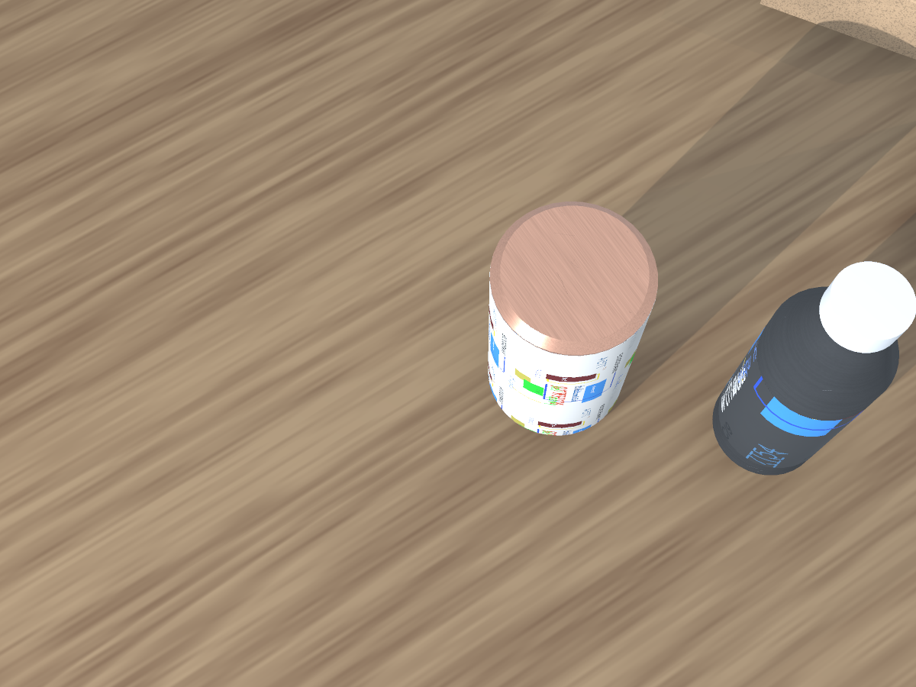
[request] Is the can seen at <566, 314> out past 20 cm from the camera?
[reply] yes
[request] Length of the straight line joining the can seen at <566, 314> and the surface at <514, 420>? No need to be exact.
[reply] 12 cm
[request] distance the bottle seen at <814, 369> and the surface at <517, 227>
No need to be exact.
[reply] 13 cm
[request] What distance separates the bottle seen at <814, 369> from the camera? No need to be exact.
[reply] 41 cm
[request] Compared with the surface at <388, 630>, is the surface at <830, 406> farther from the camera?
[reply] no
